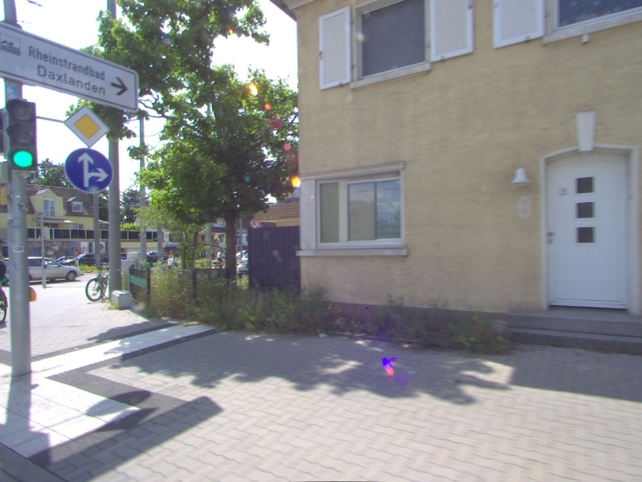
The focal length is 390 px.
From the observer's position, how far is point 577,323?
5.00m

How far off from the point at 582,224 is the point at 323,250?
14.1ft

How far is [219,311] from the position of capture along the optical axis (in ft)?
25.6

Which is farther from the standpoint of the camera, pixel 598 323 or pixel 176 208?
pixel 176 208

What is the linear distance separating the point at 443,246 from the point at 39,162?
5745 mm

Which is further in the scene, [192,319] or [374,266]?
[192,319]

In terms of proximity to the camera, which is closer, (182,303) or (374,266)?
(374,266)

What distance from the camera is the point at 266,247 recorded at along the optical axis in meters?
8.65

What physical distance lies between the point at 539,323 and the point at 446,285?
1.49m

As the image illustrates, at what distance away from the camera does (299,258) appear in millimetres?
8199

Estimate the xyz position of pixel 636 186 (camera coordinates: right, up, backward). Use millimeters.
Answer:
(4157, 685, -5041)

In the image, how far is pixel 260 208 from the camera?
10.6 m

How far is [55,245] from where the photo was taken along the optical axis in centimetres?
4784

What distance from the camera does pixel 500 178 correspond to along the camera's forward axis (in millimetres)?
5906

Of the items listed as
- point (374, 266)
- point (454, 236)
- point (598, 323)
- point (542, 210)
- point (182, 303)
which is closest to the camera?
point (598, 323)

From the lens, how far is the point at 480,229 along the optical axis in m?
6.06

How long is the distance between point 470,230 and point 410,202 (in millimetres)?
1086

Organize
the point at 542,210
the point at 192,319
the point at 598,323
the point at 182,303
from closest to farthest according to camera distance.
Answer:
the point at 598,323
the point at 542,210
the point at 192,319
the point at 182,303

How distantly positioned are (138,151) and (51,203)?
5233cm

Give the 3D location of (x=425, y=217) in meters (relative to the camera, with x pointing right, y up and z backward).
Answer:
(1.75, 0.37, -6.52)

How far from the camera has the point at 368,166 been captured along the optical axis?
705 cm

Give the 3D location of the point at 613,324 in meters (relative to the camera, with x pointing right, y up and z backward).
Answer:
(3.67, -1.00, -4.79)

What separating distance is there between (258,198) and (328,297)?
439cm
